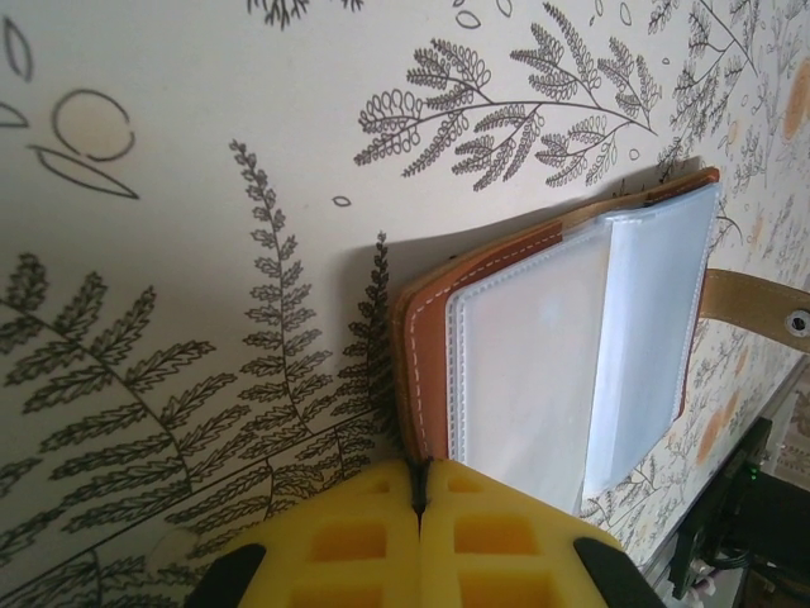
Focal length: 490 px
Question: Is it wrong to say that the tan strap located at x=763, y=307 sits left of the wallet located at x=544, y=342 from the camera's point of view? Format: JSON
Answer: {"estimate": "yes"}

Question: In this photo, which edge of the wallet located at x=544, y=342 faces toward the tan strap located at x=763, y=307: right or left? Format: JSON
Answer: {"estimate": "right"}

